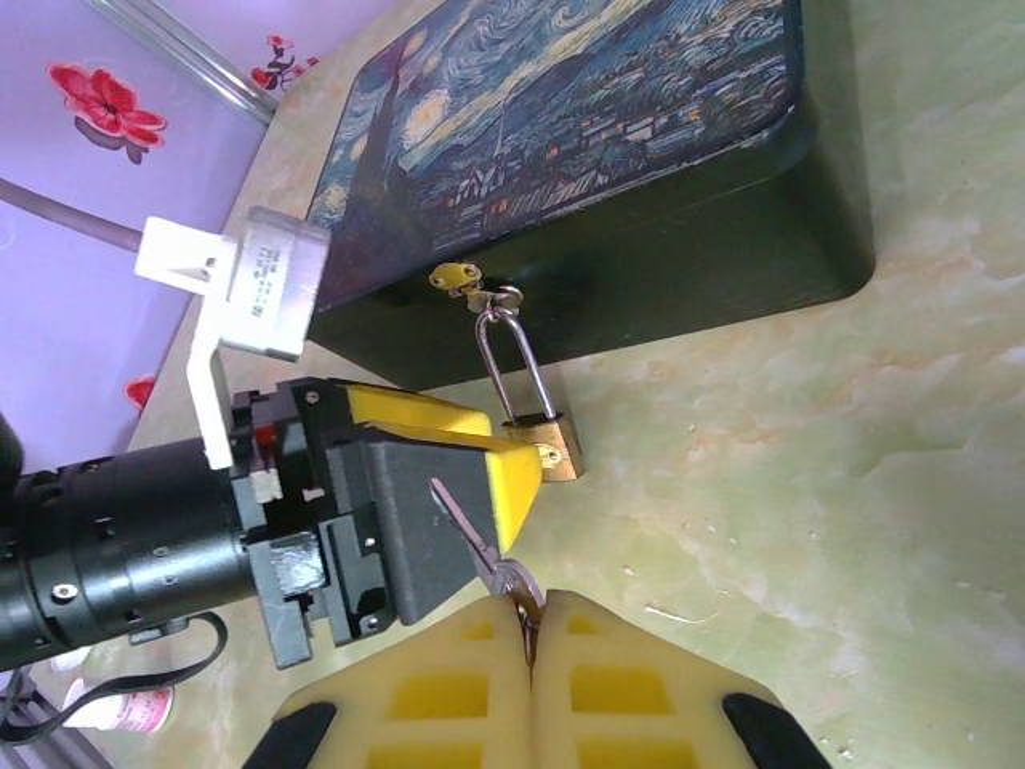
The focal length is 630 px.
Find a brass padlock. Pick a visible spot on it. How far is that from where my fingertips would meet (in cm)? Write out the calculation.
Where the fingertips would meet: pixel (528, 629), depth ≈ 9.3 cm
Brass padlock: pixel (546, 428), depth ≈ 24.0 cm
Ahead = object depth − fingertip depth = 24.0 − 9.3 = 14.7 cm
Right of the fingertips ≈ 1.0 cm
Down from the fingertips ≈ -2.0 cm
Distance = √(ahead² + right² + down²) = √(14.7² + 1.0² + (-2.0)²) = 14.9 cm
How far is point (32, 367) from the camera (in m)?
0.637
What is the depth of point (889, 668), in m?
0.163
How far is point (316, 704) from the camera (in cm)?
6.4
